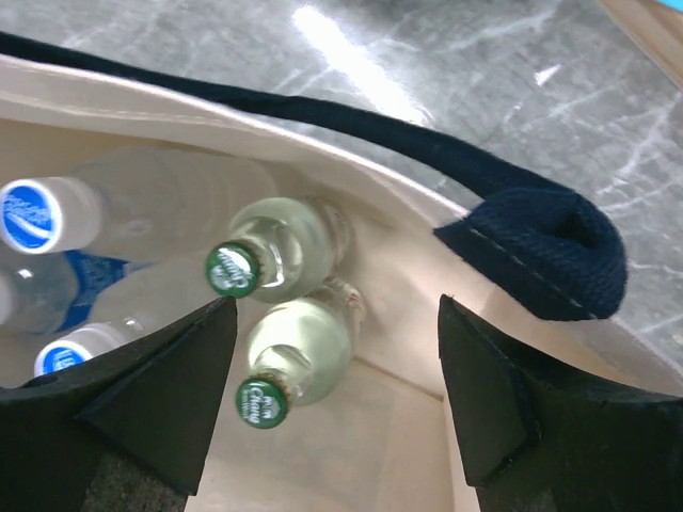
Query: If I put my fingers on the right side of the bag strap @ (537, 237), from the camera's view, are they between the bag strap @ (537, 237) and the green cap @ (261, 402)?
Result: no
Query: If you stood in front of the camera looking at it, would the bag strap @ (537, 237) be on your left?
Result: yes
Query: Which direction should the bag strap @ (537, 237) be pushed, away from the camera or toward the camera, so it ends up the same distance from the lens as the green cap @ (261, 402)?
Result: away from the camera
